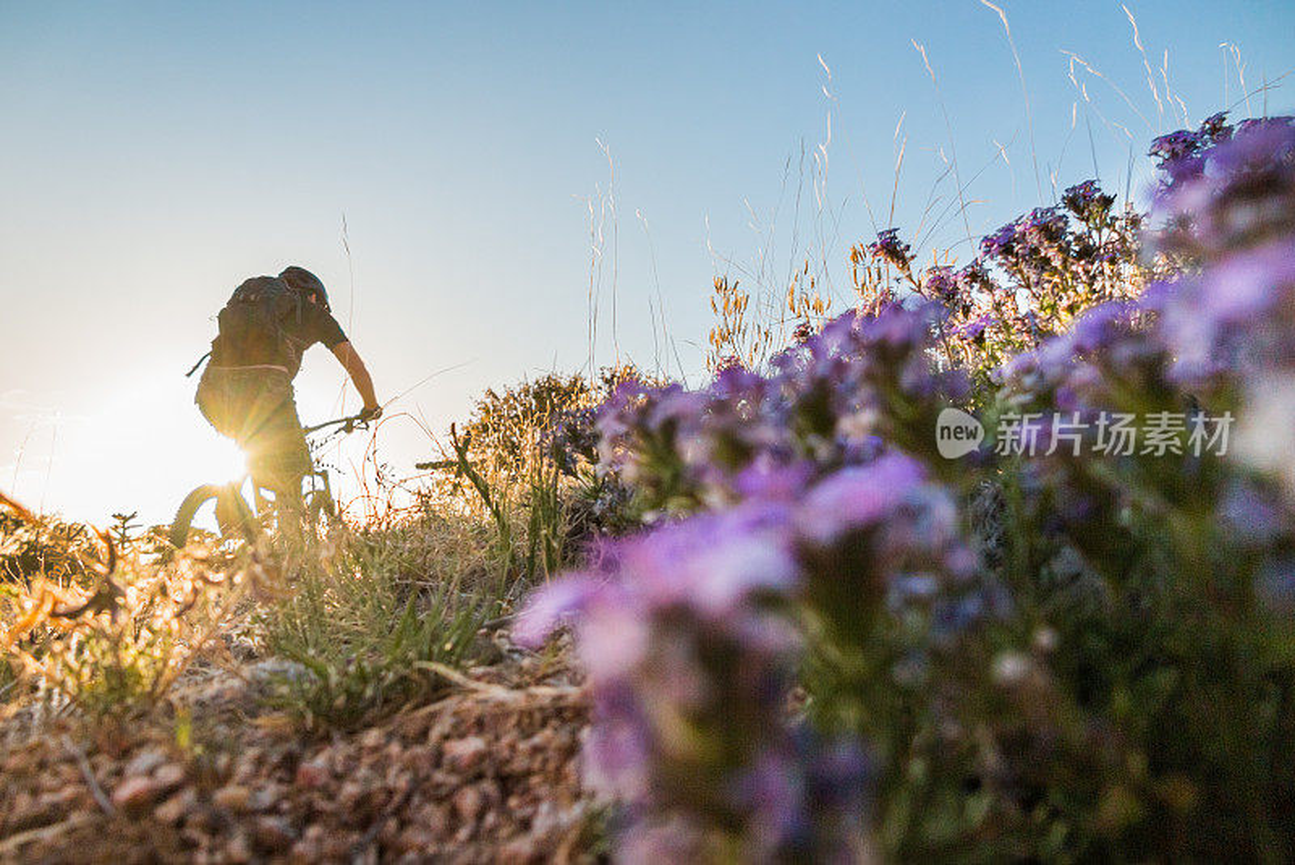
Measured from the camera, the spot at (666,731) is 1.26 m away.
The estimated depth of the backpack @ (258,326) from the camera is 4.54 m.
From the cyclist silhouette @ (272,373) to the backpack @ (258,326) it is 0.24 m.
